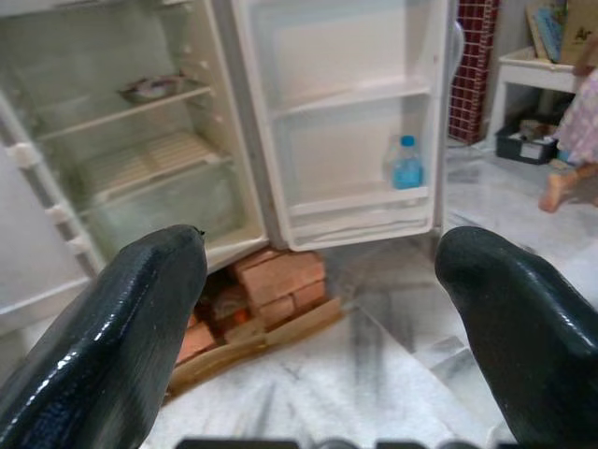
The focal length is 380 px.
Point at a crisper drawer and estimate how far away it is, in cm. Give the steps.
Position in the image: (198, 196)
Endpoints: (97, 241), (237, 192)
Size in pixels = √((237 − 97)² + (241 − 192)²) = 148 px
Real size ≈ 35.4 cm
Depth = focal length × real size / size in pixels = 380 × 35.4 / 148 = 90.9 cm
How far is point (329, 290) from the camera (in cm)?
116.6
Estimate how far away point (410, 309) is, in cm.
106.5
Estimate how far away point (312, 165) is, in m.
0.875
